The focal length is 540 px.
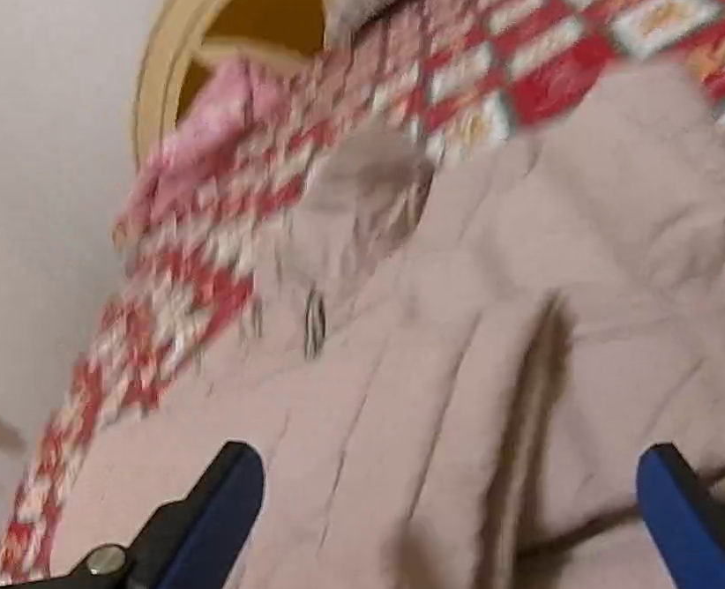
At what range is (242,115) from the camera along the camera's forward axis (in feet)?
4.590

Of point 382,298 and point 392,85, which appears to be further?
point 392,85

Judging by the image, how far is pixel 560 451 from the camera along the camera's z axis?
0.497 feet

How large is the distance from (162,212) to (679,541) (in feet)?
5.315

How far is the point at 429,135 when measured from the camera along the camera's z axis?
49.6 cm

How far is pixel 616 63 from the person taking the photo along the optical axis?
0.346 m

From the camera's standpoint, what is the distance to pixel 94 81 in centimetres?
181.6

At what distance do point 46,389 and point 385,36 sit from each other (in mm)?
1786

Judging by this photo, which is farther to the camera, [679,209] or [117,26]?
[117,26]

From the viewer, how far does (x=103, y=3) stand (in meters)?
1.628

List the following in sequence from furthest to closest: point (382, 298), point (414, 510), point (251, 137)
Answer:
1. point (251, 137)
2. point (382, 298)
3. point (414, 510)

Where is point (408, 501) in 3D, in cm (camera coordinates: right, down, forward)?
(1.3, 6.2, 15.5)

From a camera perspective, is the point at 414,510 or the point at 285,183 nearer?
the point at 414,510

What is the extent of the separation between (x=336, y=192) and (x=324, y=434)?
0.673ft

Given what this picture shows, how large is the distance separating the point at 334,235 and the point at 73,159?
83.61 inches

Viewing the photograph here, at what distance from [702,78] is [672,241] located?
0.572 ft

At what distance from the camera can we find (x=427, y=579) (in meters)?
0.134

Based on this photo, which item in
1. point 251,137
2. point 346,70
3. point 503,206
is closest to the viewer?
point 503,206

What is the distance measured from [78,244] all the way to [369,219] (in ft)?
7.617

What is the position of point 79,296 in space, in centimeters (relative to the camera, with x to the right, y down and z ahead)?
(-125.1, 0.5, 214.8)

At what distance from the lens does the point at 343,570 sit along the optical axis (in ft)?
0.514

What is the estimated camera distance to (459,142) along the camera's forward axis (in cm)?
43.8

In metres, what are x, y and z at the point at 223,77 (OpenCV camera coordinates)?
(-0.481, -0.716, 1.662)
